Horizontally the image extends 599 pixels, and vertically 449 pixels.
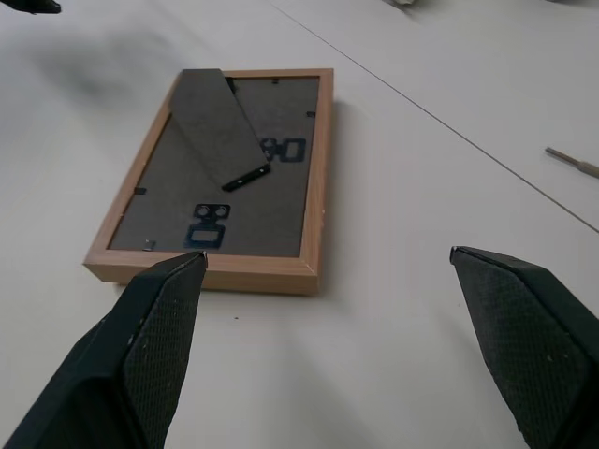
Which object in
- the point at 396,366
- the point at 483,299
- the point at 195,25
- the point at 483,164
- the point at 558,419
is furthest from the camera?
the point at 195,25

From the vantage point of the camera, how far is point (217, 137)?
0.224 m

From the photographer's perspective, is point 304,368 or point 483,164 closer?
point 304,368

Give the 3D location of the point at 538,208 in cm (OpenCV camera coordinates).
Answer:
(13.6, -0.9, 20.4)

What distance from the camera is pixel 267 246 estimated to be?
178 millimetres

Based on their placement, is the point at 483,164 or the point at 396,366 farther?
the point at 483,164

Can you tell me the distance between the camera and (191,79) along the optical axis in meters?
0.260

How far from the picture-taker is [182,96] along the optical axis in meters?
0.249

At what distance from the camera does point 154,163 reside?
221 mm

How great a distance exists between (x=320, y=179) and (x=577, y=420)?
0.155 meters

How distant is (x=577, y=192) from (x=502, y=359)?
18.3 centimetres

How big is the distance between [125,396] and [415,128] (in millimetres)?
241

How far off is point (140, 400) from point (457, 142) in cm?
23.7

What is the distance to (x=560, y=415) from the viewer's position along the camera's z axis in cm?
6.1

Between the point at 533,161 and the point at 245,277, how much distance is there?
7.44 inches

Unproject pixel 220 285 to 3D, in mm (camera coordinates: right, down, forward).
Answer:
(-37, 30, 182)

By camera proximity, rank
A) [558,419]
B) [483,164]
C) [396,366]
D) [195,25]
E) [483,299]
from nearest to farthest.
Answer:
[558,419] → [483,299] → [396,366] → [483,164] → [195,25]

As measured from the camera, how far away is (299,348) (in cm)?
16.7

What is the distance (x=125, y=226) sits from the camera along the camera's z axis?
194 mm

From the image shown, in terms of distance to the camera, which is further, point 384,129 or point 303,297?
point 384,129

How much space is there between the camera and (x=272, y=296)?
18.6 cm

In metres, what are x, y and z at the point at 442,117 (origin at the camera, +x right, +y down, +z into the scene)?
(0.103, -0.074, 0.255)

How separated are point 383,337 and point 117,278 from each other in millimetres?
135
